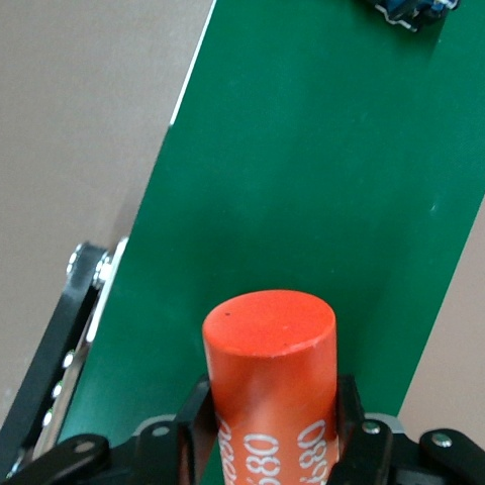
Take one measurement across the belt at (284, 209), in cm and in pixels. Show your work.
Real size ≈ 14.4 cm
Endpoints: (157, 162), (452, 272)
Size in pixels = √((452 − 157)² + (272 − 162)²) = 315 px
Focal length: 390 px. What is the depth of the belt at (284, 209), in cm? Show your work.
Distance from the camera = focal length × real size ÷ size in pixels = 390 × 14.4 ÷ 315 = 17.8 cm
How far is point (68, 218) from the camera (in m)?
0.223
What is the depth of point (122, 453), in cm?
11.2
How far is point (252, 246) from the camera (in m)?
0.172
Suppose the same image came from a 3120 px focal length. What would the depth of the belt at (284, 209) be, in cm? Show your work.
Distance from the camera = focal length × real size ÷ size in pixels = 3120 × 14.4 ÷ 315 = 142.6 cm
